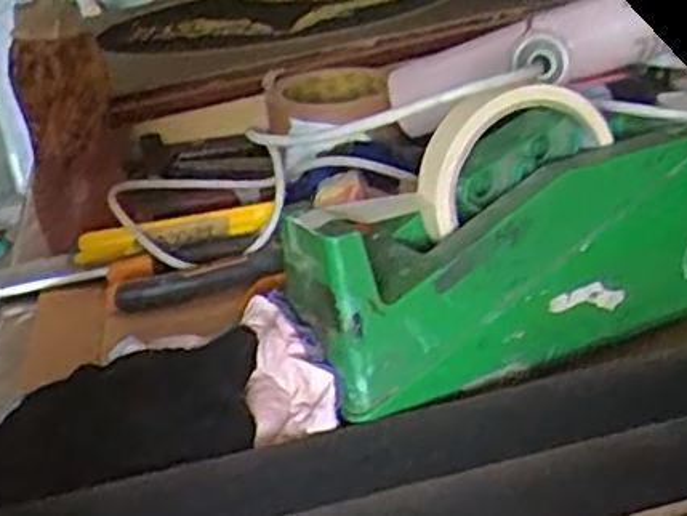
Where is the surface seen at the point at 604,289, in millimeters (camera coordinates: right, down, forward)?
(119, 14, 430)

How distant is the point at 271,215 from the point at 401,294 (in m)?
0.20

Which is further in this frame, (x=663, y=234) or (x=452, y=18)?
(x=452, y=18)

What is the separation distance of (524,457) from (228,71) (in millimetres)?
464

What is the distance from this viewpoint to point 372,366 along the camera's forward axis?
38.4 centimetres

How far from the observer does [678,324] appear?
17.44 inches

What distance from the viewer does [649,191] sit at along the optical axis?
0.43m

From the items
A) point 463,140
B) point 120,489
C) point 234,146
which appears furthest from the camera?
point 234,146

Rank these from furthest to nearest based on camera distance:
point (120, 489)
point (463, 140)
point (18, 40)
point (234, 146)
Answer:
1. point (234, 146)
2. point (18, 40)
3. point (463, 140)
4. point (120, 489)

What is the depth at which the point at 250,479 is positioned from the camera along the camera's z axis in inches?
14.31

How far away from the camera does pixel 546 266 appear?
0.41 meters

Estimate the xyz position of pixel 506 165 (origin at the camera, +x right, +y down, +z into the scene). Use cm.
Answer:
(7.6, -4.3, 43.6)

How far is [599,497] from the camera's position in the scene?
331mm

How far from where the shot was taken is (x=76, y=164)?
0.59m

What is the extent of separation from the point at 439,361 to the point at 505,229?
2.47 inches

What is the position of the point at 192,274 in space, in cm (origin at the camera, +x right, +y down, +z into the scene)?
(-9.0, 1.0, 56.4)

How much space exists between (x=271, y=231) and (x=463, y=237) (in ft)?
0.65

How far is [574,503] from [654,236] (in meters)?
0.16

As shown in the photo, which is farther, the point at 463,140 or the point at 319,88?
the point at 319,88

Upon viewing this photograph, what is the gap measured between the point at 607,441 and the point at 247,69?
46.5 centimetres

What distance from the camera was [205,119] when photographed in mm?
733

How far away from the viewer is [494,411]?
0.38 m

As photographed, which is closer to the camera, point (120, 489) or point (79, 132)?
point (120, 489)
